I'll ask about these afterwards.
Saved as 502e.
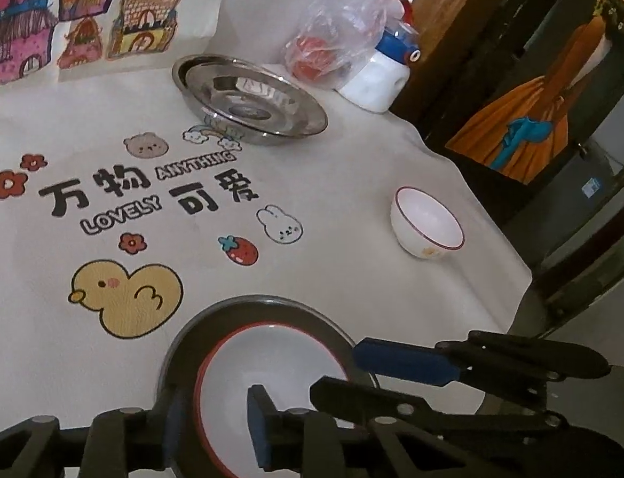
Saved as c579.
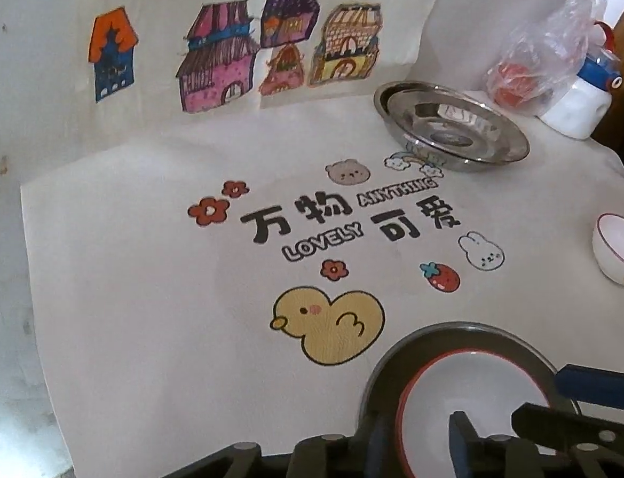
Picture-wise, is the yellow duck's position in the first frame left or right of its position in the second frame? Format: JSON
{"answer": "left"}
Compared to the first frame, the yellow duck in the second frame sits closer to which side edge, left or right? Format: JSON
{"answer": "right"}
